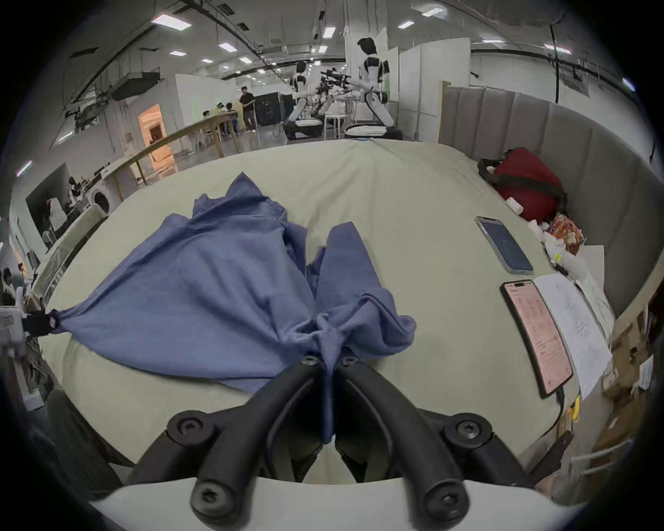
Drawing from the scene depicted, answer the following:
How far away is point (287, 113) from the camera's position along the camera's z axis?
5.995 meters

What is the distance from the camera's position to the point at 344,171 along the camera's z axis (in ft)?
1.593

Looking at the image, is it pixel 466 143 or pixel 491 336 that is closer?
pixel 491 336

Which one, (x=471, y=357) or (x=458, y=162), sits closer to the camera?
(x=471, y=357)

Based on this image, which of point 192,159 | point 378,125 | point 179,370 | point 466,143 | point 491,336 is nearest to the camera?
point 179,370

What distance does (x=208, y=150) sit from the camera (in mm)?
4338

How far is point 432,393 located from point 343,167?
541 millimetres

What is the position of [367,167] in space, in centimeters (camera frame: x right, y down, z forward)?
(9.8, -27.3, 50.0)

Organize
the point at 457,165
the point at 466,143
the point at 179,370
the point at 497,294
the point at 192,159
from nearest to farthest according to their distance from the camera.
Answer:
the point at 179,370
the point at 497,294
the point at 457,165
the point at 466,143
the point at 192,159

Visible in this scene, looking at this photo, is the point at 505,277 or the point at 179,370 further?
the point at 505,277

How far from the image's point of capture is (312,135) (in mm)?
3039

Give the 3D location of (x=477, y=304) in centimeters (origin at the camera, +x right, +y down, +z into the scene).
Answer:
(17.5, 4.7, 19.2)

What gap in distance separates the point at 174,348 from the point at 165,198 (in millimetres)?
691

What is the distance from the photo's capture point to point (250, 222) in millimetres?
282

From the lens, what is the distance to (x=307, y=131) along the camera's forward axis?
9.691ft

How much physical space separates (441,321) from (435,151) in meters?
0.796

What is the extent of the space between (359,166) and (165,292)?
0.539m

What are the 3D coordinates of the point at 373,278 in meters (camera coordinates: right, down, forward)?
(0.045, 0.014, 0.211)

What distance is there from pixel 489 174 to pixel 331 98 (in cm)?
462.0

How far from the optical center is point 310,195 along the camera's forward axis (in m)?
0.385

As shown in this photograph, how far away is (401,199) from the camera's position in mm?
361

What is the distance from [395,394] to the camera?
0.212 feet

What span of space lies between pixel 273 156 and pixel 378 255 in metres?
0.676
